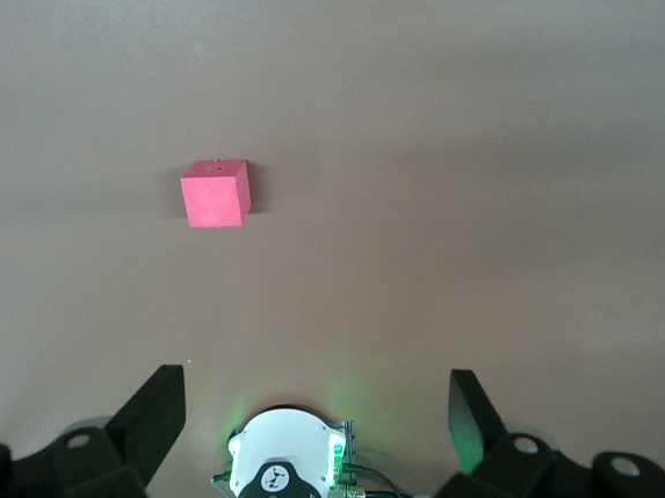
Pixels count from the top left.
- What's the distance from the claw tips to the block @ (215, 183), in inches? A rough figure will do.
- Looks like 14in.
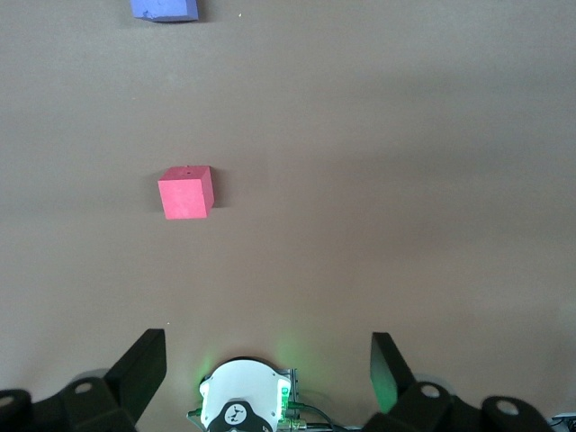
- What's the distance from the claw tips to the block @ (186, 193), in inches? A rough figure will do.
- Looks like 14in.
